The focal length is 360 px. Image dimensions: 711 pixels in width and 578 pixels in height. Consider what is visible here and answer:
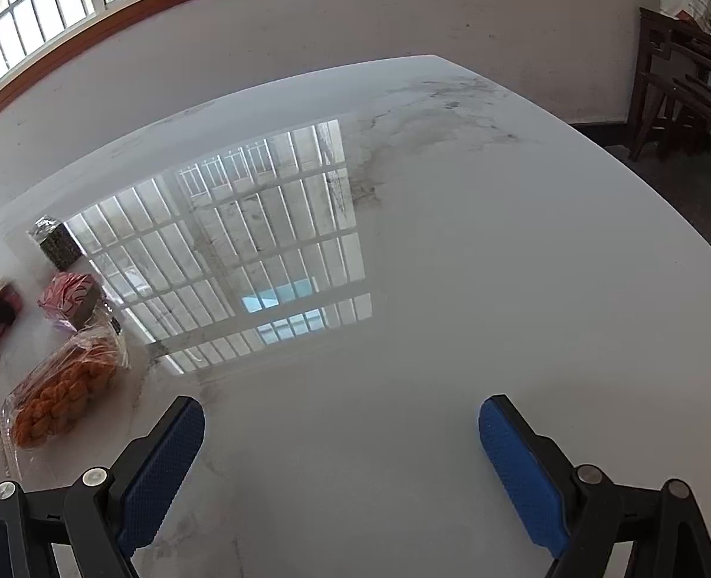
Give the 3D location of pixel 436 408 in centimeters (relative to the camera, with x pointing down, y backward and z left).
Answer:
(4.2, -12.1, -2.9)

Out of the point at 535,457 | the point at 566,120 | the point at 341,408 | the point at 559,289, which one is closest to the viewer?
the point at 535,457

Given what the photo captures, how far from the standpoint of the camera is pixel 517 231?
17.8 centimetres

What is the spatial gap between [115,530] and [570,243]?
21.5 cm

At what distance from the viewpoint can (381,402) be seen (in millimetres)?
126

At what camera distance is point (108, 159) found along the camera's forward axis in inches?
15.63

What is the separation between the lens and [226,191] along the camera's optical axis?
250mm

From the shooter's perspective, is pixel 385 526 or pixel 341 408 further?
pixel 341 408

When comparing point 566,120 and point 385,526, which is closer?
point 385,526

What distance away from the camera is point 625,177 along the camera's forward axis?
20.7 centimetres

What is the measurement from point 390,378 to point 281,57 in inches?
42.63

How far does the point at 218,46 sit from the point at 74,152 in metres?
0.58

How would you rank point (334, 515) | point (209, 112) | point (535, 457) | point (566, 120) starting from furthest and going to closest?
1. point (566, 120)
2. point (209, 112)
3. point (334, 515)
4. point (535, 457)

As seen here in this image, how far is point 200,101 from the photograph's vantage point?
0.92 meters

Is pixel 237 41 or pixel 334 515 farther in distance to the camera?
pixel 237 41

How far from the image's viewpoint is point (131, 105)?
85.2 cm

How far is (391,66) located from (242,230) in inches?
15.12

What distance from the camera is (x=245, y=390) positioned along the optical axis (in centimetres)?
13.6

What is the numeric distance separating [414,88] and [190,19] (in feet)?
2.77

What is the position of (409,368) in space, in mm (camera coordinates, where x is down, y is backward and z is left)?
(30, -134, -21)

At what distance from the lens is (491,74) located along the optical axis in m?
1.09

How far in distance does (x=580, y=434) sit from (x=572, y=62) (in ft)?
5.35

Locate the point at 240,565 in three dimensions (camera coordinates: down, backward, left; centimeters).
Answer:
(8.9, -8.8, 3.6)
